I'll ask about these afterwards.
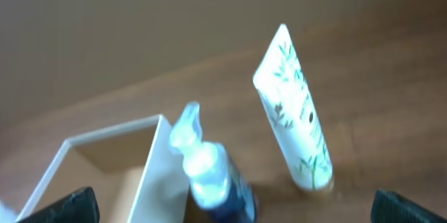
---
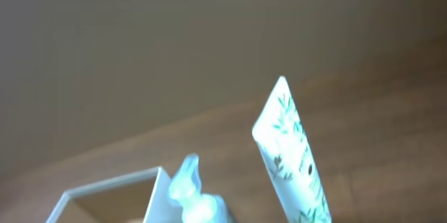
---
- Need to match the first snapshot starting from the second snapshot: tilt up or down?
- down
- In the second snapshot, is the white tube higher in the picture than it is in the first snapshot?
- no
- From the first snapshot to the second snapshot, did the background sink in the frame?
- yes
